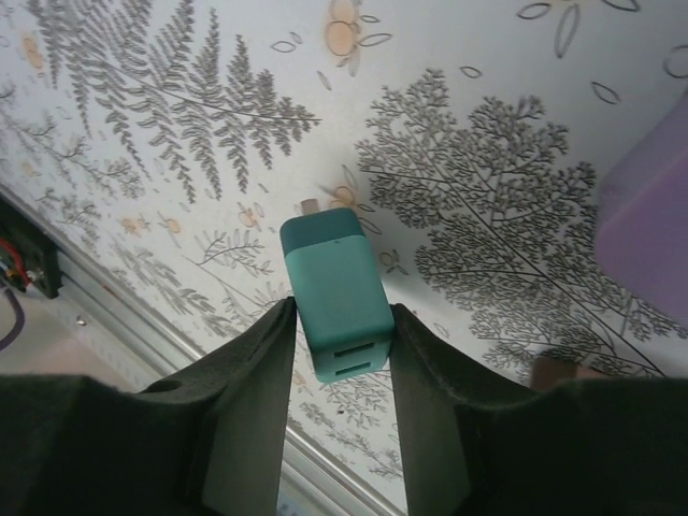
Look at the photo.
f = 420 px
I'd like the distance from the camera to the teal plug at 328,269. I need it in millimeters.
Approx. 129 millimeters
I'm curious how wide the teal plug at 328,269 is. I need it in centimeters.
Approx. 2.6 centimeters
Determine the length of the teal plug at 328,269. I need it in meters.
Approx. 0.055 meters
